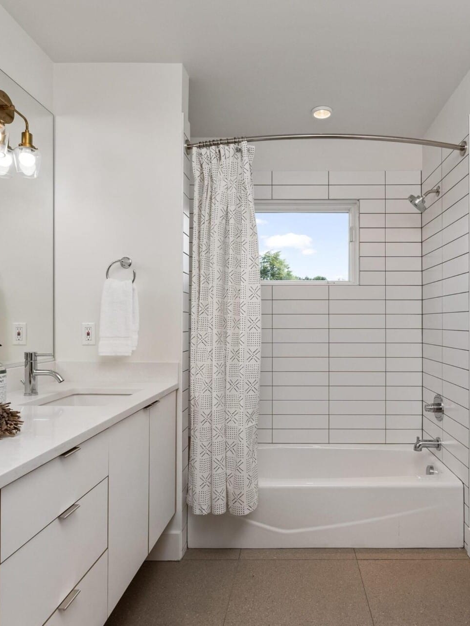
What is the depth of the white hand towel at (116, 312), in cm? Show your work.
Edges: (121, 280), (117, 356)
Actual size ≈ 36.3 cm
Size in the image = sqrt((121 - 117)^2 + (356 - 280)^2) = 76 px
Focal length ≈ 430 px
Distance = focal length * actual size / size in the image = 430 * 36.3 / 76 = 205.4 cm
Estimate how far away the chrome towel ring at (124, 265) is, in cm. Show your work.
Edges: (105, 273), (135, 273)
Actual size ≈ 14.9 cm
Size in the image = 135 - 105 = 30 px
Distance = focal length * actual size / size in the image = 430 * 14.9 / 30 = 213.6 cm
